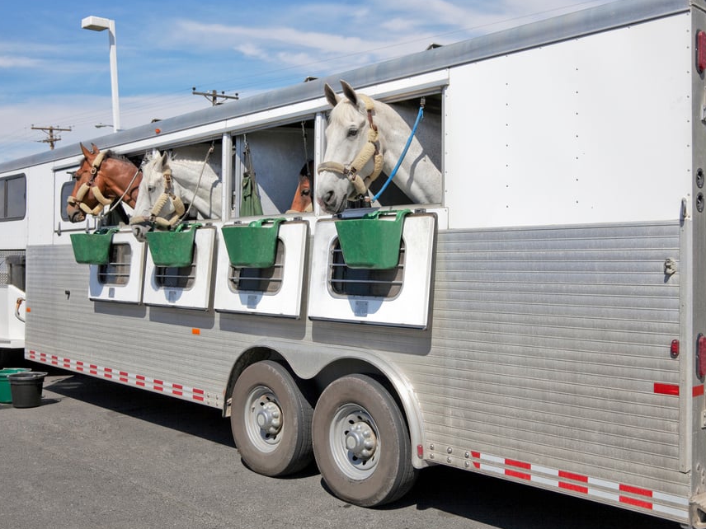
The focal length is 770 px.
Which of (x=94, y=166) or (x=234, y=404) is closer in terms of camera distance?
(x=234, y=404)

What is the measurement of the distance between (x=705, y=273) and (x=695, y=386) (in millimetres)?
584

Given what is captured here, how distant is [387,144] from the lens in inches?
219

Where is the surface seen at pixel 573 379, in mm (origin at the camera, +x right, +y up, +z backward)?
(1220, -636, -4263)

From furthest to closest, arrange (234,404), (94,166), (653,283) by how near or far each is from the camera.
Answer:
1. (94,166)
2. (234,404)
3. (653,283)

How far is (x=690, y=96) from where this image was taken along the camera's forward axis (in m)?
3.91

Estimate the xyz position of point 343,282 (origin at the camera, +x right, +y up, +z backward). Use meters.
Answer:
(-0.07, -0.13, -5.52)

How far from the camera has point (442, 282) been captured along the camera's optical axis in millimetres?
4998

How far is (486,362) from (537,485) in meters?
0.77

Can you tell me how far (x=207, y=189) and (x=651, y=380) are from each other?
195 inches

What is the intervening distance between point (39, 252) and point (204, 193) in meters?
3.22

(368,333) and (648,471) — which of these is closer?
(648,471)

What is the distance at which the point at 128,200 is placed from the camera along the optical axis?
817cm

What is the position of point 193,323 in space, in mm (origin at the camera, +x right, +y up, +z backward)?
(-1458, -538, -7013)

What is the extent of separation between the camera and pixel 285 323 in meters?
6.08

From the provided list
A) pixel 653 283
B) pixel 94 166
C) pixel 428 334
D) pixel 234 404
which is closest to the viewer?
pixel 653 283

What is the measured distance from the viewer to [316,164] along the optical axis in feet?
19.6

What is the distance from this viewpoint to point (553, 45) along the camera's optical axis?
14.6 feet

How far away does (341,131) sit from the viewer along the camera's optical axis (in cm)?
540

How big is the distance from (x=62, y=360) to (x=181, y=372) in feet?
8.80

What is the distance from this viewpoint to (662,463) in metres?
3.92

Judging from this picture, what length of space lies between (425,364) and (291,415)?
143cm

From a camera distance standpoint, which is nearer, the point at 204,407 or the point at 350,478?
the point at 350,478
